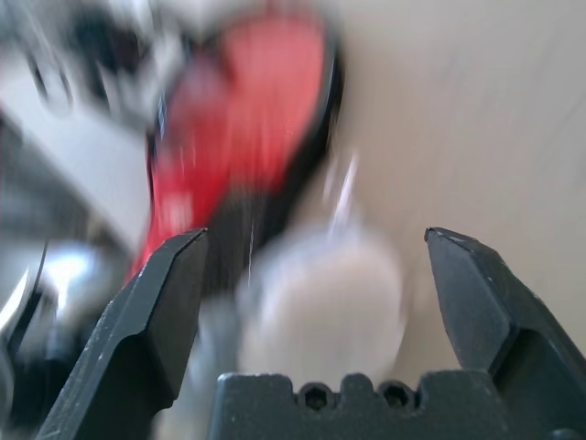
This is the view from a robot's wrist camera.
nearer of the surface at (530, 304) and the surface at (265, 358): The surface at (530, 304).
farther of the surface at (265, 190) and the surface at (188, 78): The surface at (188, 78).
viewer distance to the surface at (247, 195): 24 cm.
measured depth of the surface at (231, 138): 27 cm.
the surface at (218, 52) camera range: 32 cm.
